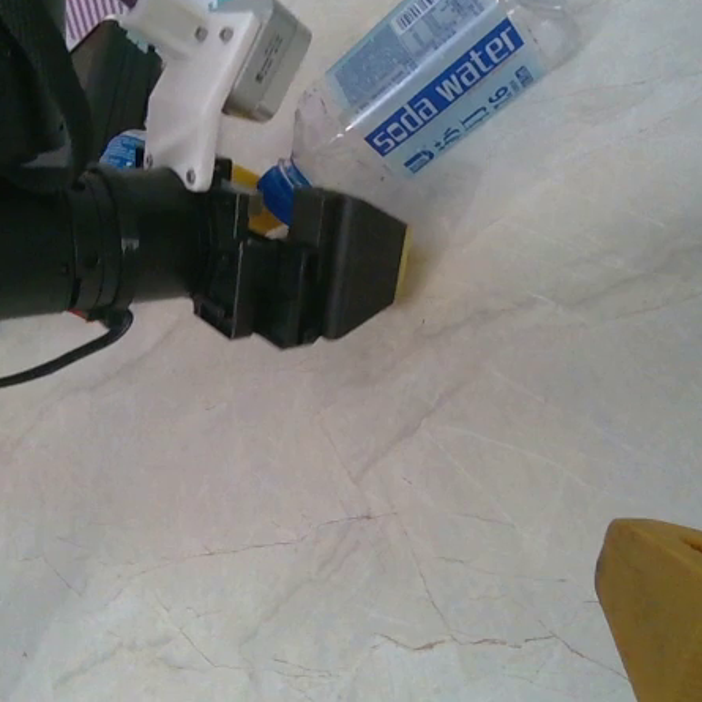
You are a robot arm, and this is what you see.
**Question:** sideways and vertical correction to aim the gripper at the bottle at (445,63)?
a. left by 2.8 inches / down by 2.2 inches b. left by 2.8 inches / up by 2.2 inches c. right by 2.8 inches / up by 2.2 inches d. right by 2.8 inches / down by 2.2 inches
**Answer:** c

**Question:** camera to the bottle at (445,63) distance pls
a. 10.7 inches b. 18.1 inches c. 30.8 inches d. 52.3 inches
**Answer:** a

